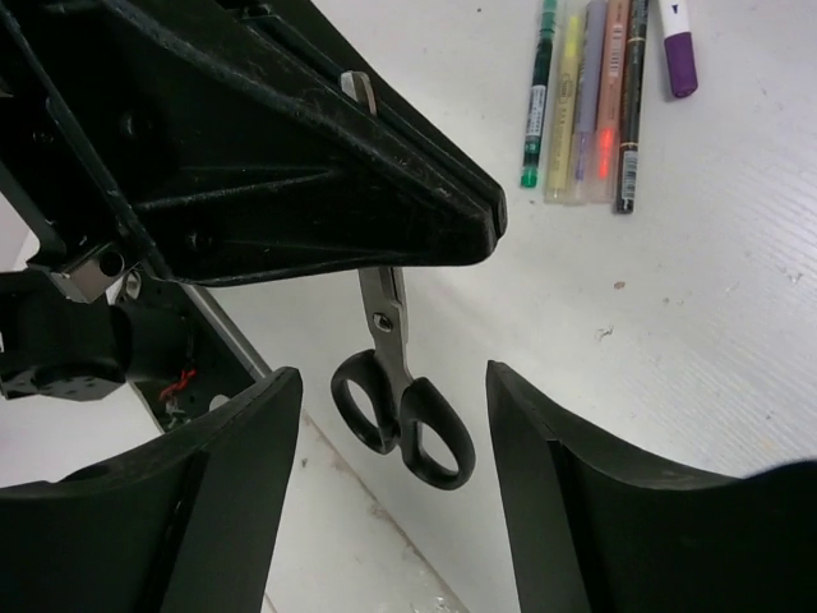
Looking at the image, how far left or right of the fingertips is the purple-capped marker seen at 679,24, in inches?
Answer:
5.7 in right.
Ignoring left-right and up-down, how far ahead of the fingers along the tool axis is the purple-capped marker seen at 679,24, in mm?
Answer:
Around 194 mm.
